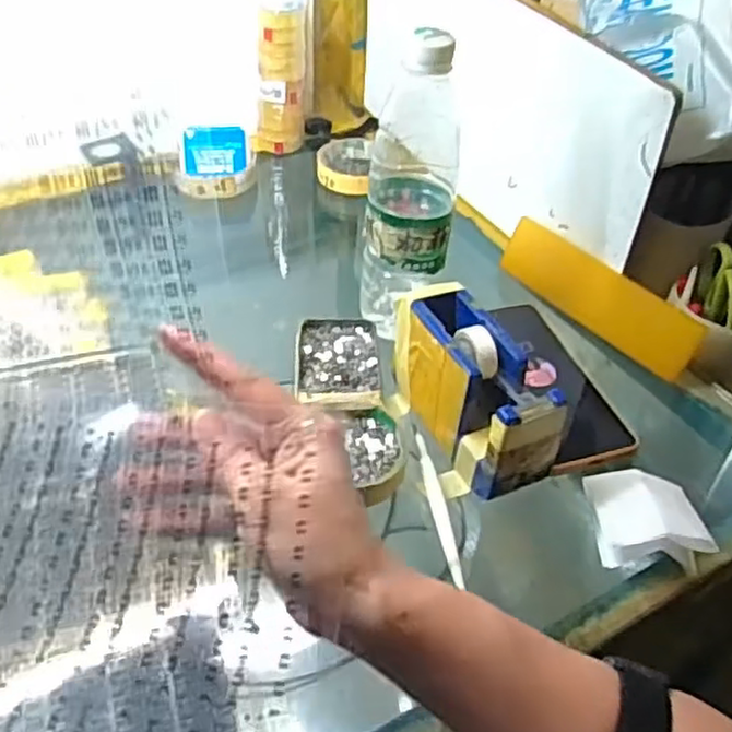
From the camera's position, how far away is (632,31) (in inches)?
24.57

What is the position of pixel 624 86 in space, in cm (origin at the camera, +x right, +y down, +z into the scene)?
(18.3, -19.7, 55.2)

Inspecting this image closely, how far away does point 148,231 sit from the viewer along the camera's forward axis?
32.5cm

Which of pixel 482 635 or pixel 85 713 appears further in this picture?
pixel 85 713

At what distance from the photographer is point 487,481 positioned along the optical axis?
1.591 feet

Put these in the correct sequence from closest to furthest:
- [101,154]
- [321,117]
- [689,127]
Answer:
[689,127]
[101,154]
[321,117]

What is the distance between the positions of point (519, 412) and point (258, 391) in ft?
0.59

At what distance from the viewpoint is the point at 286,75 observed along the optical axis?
79.7 centimetres

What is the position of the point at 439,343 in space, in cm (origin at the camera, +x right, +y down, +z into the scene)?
(4.7, -1.4, 49.8)

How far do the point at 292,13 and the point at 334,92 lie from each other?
163 millimetres

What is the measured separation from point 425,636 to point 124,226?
0.686ft

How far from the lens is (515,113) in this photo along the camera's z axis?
0.68 m

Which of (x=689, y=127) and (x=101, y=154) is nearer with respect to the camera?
(x=689, y=127)

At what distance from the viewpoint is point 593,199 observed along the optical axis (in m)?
0.63

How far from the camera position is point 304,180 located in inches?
35.73

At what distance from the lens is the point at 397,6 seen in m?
0.79

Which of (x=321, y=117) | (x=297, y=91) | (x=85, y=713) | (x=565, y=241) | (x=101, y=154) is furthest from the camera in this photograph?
(x=321, y=117)

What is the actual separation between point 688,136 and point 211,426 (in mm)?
426

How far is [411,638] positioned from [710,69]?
467 millimetres

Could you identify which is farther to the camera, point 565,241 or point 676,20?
point 565,241

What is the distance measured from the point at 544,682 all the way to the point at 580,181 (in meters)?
0.44

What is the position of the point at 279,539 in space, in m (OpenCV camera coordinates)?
(-0.034, 0.069, 0.309)

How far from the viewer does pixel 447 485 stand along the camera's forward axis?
0.52m
